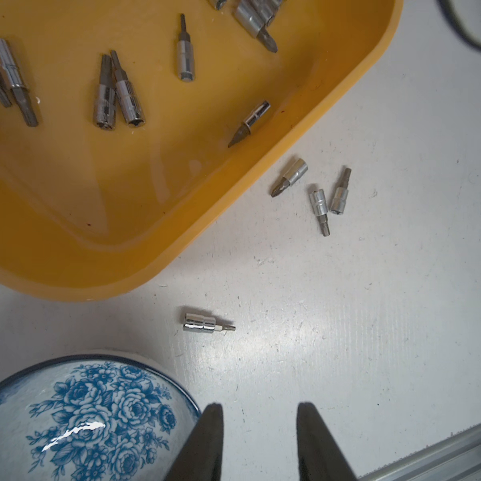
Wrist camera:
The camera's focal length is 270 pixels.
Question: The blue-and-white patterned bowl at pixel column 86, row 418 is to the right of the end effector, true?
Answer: No.

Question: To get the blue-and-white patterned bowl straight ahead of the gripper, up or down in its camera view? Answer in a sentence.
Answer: As shown by the wrist cam, the gripper reaches the blue-and-white patterned bowl in aim by moving down.

